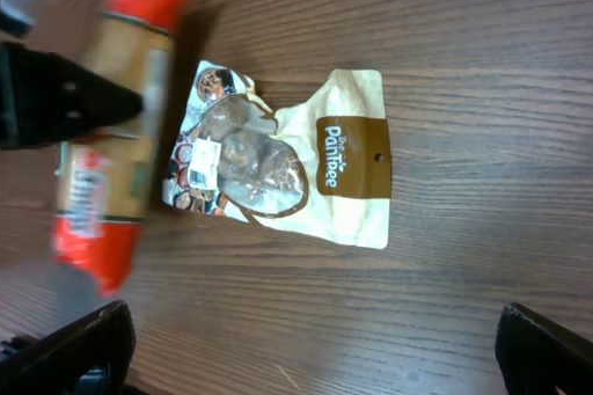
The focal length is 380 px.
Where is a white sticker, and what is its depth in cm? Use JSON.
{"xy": [203, 158], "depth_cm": 36.2}
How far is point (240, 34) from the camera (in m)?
0.390
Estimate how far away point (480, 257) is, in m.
0.297
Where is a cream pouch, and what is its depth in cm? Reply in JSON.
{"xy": [352, 94], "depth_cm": 31.6}
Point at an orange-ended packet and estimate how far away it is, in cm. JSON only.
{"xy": [96, 198], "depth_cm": 33.6}
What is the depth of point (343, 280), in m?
0.343
